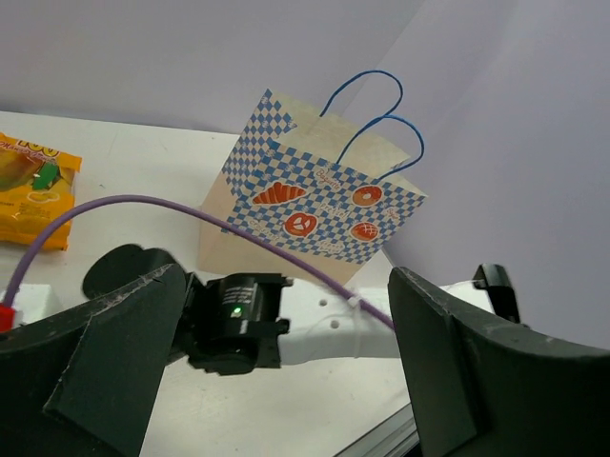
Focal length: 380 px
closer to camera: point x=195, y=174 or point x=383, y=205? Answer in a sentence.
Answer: Looking at point x=195, y=174 and point x=383, y=205, the camera sits closer to point x=383, y=205.
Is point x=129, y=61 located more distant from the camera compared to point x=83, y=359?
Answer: yes
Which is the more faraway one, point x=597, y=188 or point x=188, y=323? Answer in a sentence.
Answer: Depth comparison of point x=597, y=188 and point x=188, y=323: the farther is point x=597, y=188.
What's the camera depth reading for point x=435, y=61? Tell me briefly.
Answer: By my estimate, point x=435, y=61 is 84.6 centimeters from the camera.
